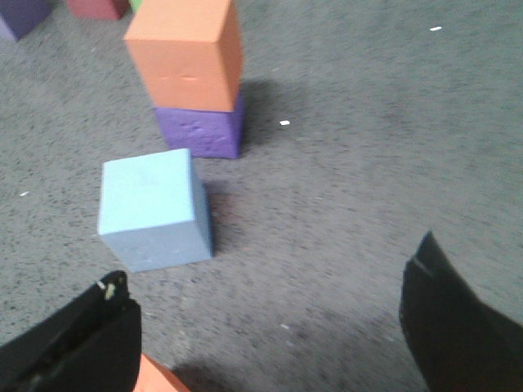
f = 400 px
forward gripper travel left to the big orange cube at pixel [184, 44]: 17.0 cm.
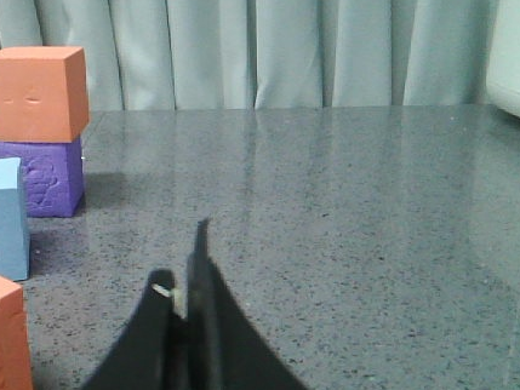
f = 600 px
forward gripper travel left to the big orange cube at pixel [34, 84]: 31.3 cm.
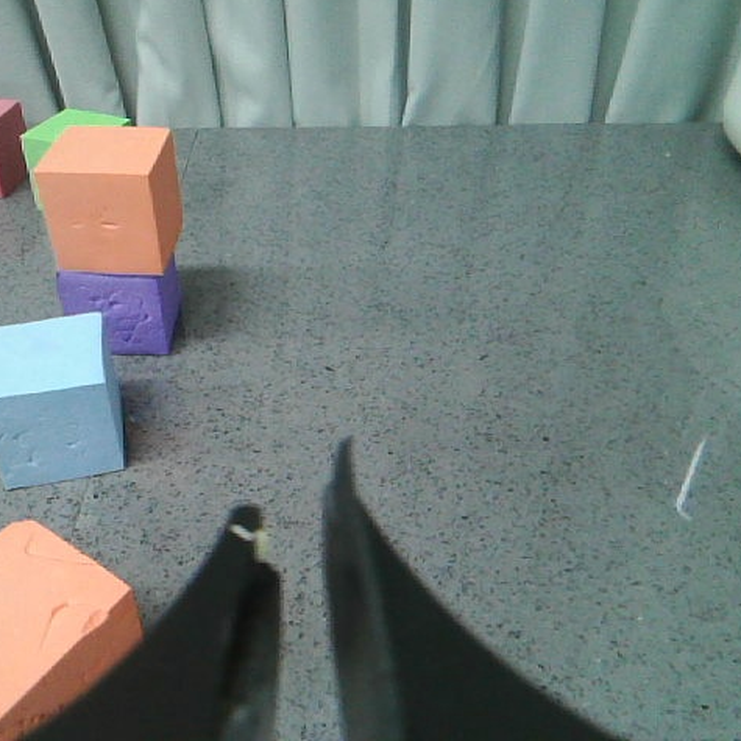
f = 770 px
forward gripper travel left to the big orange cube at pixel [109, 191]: 30.4 cm.
